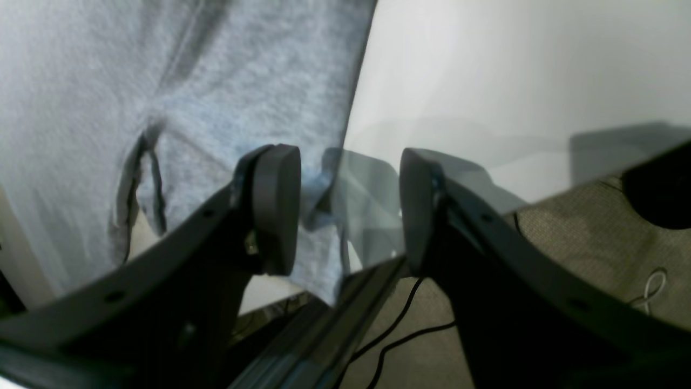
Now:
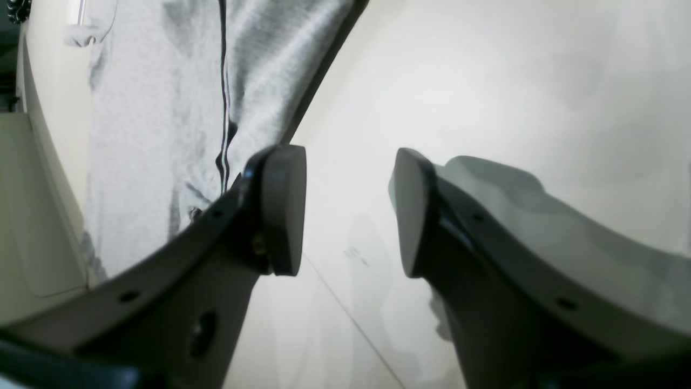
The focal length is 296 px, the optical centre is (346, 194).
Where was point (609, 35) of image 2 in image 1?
out of view
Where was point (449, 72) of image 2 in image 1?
out of view
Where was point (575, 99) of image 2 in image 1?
out of view
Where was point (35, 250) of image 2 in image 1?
out of view
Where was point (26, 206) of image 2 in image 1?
out of view
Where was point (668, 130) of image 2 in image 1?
out of view
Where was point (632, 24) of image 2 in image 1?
out of view
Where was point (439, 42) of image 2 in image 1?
out of view
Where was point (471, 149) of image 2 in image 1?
out of view
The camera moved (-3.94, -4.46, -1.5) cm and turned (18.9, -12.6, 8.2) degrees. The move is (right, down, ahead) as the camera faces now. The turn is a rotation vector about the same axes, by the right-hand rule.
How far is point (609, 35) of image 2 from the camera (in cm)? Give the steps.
In image 1: out of view, so can't triangulate
Estimated depth ≈ 9.5 cm
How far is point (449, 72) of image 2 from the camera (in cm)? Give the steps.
In image 1: out of view, so can't triangulate
Estimated depth ≈ 12.7 cm
